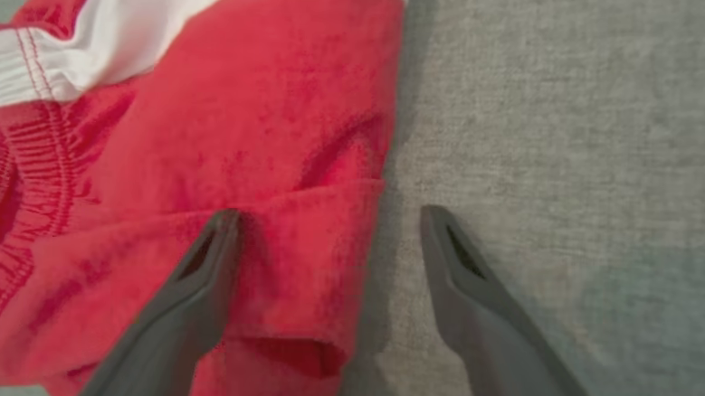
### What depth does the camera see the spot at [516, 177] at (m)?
Roughly 0.105 meters.

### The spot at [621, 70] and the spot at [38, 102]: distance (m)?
I get 0.175 meters.

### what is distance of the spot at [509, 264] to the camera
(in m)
I'd say 0.103 meters.

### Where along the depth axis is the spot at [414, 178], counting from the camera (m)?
Roughly 0.115 meters from the viewpoint.

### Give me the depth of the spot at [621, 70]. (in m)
Approximately 0.095 meters.

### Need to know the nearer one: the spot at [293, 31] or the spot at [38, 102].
The spot at [293, 31] is in front.

